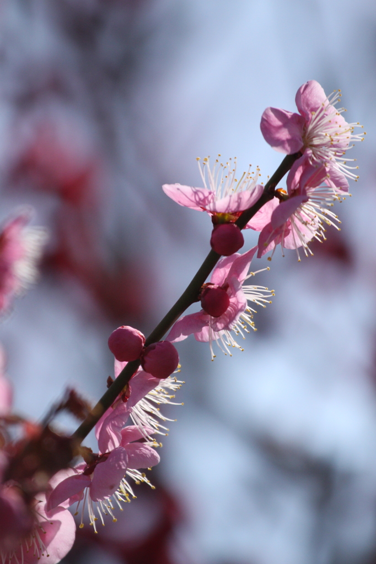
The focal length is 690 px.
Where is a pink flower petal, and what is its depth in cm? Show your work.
Position in the image: (236, 201)
Opposite edges: (208, 210), (263, 190)
Size in the image = √((263 − 208)² + (210 − 190)²) = 59 px
Real size ≈ 1.3 cm
Distance from the camera = focal length × real size / size in the image = 690 × 1.3 / 59 = 15.2 cm
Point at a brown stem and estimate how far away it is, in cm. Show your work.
Position in the image: (181, 304)
Opposite edges: (76, 438), (296, 153)
Size in the image = √((296 − 76)² + (438 − 153)²) = 360 px
Real size ≈ 8.1 cm
Distance from the camera = focal length × real size / size in the image = 690 × 8.1 / 360 = 15.5 cm
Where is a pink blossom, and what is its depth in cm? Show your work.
Position in the image: (103, 476)
Opposite edges: (48, 509), (151, 446)
Size in the image = √((151 − 48)² + (509 − 446)²) = 121 px
Real size ≈ 2.7 cm
Distance from the camera = focal length × real size / size in the image = 690 × 2.7 / 121 = 15.4 cm
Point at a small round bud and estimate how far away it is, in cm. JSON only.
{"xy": [160, 359], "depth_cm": 15.3}
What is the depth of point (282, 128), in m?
0.161
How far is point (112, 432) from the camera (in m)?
0.157
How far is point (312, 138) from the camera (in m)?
0.166
